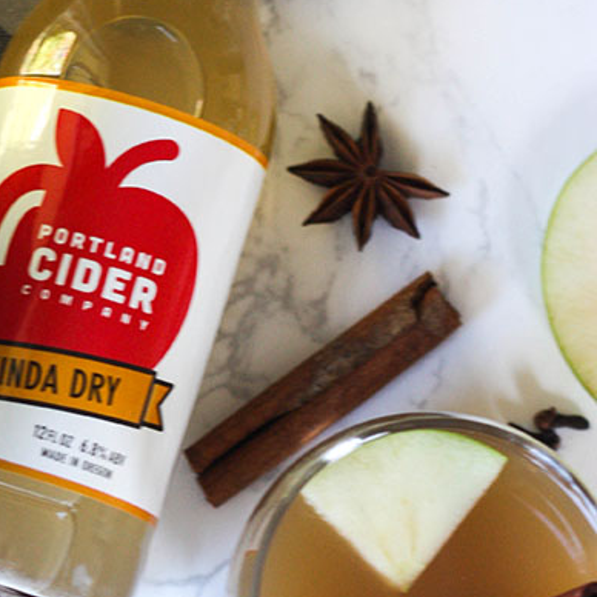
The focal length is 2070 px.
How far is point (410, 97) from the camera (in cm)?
46.4
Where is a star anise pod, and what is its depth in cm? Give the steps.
Position in the image: (362, 180)
Edge pixels: (319, 122), (419, 231)
Apparent span = √((419 - 319)² + (231 - 122)²) = 148 px
True span ≈ 3.3 cm
Distance from the camera = focal length × true span / apparent span = 2070 × 3.3 / 148 = 46.2 cm
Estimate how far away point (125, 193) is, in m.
0.396
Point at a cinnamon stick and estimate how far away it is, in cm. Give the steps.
Position in the image: (322, 388)
Edge pixels: (199, 482), (443, 297)
Apparent span = √((443 - 199)² + (482 - 297)²) = 306 px
True span ≈ 6.8 cm
Distance from the camera = focal length × true span / apparent span = 2070 × 6.8 / 306 = 46.0 cm
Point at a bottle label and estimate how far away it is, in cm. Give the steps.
Position in the image: (80, 288)
Edge pixels: (23, 468), (136, 100)
Apparent span = √((136 - 23)² + (468 - 100)²) = 385 px
True span ≈ 7.4 cm
Distance from the camera = focal length × true span / apparent span = 2070 × 7.4 / 385 = 39.8 cm
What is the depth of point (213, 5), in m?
0.409
